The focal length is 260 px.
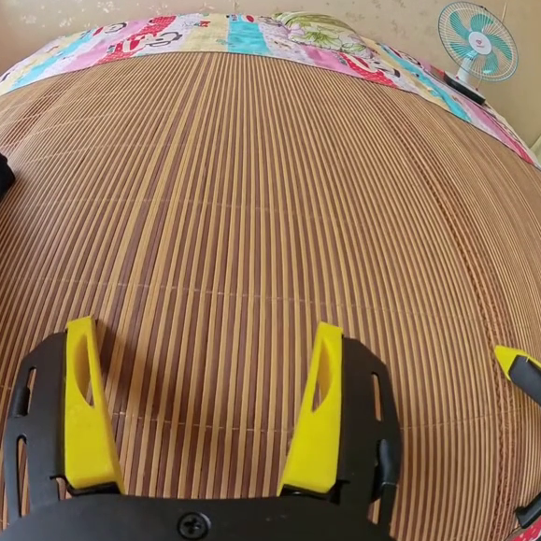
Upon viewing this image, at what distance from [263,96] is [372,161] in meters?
0.201

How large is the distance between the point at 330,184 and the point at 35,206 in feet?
1.046

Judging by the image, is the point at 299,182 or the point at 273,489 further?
the point at 299,182

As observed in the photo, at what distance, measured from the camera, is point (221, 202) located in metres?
0.239

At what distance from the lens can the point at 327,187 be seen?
280 millimetres

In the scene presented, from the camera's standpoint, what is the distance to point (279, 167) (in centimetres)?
28.4

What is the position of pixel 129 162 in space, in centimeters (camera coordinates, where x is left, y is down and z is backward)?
(14.7, -12.7, -25.5)

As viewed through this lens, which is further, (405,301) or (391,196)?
(391,196)

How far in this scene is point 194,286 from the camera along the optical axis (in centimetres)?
18.7

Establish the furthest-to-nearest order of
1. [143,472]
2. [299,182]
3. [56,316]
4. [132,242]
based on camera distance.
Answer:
[299,182] → [132,242] → [56,316] → [143,472]

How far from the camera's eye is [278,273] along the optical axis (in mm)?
208

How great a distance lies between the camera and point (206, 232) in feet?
0.708

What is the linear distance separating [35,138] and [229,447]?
0.486 metres

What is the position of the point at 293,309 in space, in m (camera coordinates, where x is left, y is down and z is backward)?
(-0.017, 0.028, -0.193)

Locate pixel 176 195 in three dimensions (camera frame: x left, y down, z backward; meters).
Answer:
(0.085, -0.072, -0.234)

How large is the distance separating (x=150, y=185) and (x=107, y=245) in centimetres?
8.0

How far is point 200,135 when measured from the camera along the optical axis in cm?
29.4

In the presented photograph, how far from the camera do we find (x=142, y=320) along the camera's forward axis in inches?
6.43

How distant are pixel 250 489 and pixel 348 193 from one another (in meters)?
0.280

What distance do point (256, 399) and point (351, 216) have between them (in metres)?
0.196

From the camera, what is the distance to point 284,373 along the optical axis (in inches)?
6.54

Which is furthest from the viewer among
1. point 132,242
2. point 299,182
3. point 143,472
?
point 299,182
